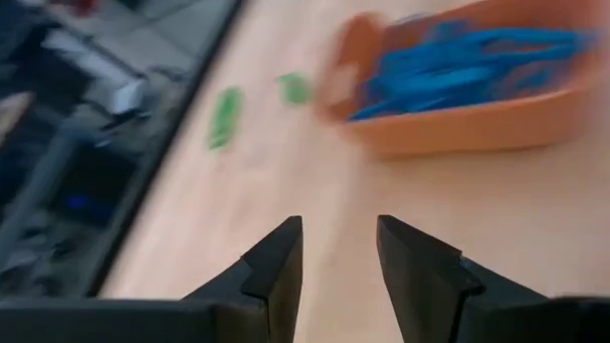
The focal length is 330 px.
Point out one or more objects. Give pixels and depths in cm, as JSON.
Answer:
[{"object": "orange basket", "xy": [466, 84], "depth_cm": 19.4}]

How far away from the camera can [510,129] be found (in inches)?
6.21

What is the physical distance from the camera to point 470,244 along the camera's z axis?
7.27 inches

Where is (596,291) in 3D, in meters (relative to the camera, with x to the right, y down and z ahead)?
(0.134, 0.055, 0.146)

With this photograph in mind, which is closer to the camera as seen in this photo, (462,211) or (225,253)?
(462,211)

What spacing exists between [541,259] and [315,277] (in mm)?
138

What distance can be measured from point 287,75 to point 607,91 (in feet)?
0.899

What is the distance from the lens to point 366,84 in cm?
26.1

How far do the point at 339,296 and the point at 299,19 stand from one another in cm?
33.6

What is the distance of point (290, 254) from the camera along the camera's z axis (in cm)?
8.1

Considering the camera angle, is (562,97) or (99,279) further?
(99,279)

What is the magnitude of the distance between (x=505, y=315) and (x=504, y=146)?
0.512 ft

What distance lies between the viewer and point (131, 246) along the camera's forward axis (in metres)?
0.398

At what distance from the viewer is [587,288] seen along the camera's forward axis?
0.485ft

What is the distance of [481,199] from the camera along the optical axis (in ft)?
0.630

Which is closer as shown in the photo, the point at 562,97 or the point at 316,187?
the point at 562,97

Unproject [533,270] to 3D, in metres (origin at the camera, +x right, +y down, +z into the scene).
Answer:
(0.117, 0.050, 0.163)

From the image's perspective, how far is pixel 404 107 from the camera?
8.00 inches
